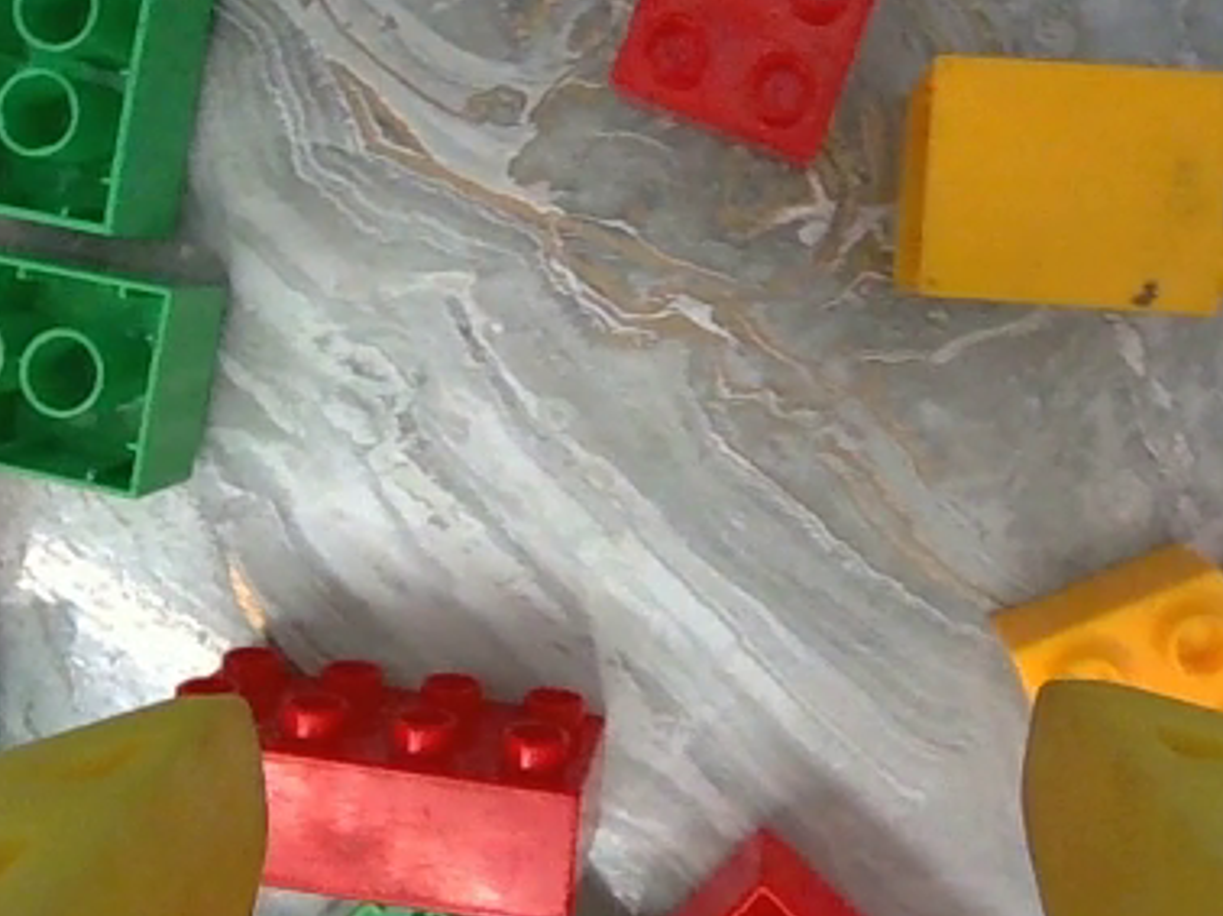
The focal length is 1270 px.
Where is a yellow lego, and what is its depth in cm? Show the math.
Pixel: (1075, 182)
Endpoints: (1070, 304), (1086, 62)
Size in pixels = sqrt((1086 - 1070)**2 + (304 - 62)**2) = 243 px
Physical size ~ 3.1 cm
Depth = focal length * physical size / size in pixels = 1270 * 3.1 / 243 = 16.2 cm
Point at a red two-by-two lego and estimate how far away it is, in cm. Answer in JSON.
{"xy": [752, 21], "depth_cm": 18.0}
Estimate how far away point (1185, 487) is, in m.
0.192
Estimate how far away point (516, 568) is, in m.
0.202
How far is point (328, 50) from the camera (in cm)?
20.5
